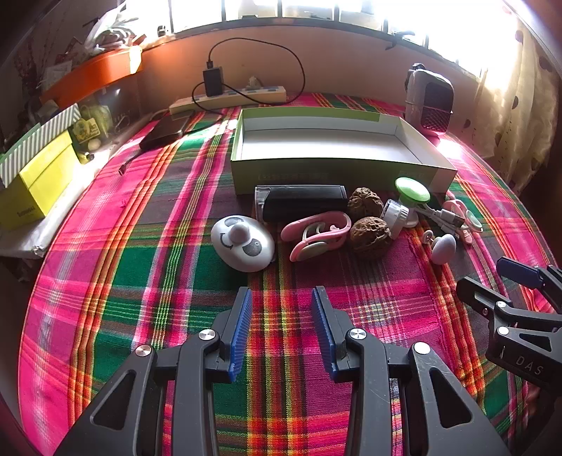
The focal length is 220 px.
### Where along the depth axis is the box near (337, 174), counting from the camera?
177 mm

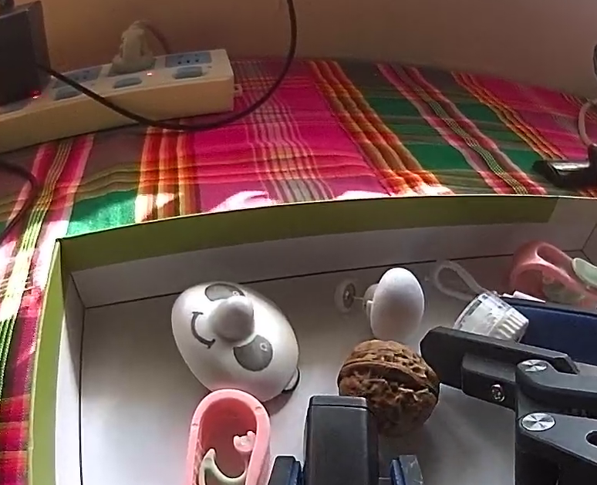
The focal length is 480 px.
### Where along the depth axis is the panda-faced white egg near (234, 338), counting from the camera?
136 mm

